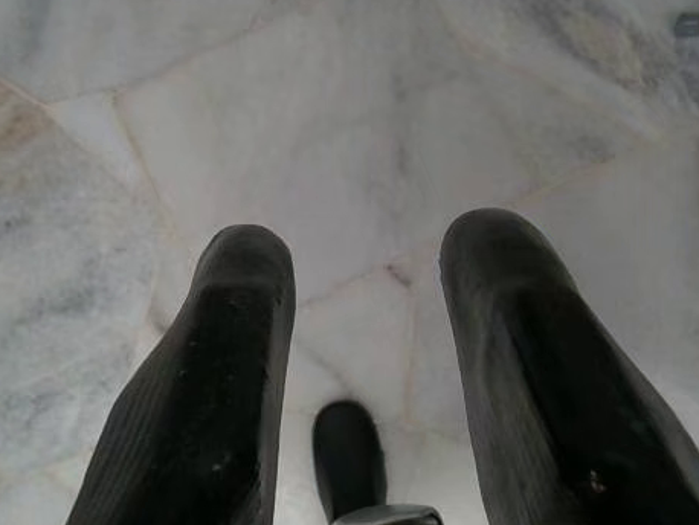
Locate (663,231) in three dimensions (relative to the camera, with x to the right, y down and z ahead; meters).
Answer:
(0.344, -0.034, 0.689)

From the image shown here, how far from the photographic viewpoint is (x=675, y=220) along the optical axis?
69.0 cm

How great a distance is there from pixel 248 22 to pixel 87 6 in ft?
0.637

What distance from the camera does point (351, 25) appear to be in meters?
0.704

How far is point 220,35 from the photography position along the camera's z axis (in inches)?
27.61

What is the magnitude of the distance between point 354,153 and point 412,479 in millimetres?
353

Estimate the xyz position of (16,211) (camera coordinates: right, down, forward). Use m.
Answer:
(-0.376, -0.057, 0.683)

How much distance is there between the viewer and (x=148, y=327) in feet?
2.197

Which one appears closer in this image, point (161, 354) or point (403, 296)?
point (161, 354)

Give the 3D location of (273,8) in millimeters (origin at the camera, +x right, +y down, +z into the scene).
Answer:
(-88, -296, 705)

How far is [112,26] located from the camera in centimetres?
70.4

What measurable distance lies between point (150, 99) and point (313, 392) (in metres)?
0.377

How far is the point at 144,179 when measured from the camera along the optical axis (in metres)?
0.685

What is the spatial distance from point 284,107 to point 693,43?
47.7 centimetres

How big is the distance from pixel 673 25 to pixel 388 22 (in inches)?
13.01

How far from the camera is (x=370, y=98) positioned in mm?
695

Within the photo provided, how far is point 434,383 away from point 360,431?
92 mm

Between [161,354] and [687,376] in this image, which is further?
[687,376]

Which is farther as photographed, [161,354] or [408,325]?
[408,325]

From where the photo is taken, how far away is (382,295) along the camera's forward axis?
2.216 ft

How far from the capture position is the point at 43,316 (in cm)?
67.2
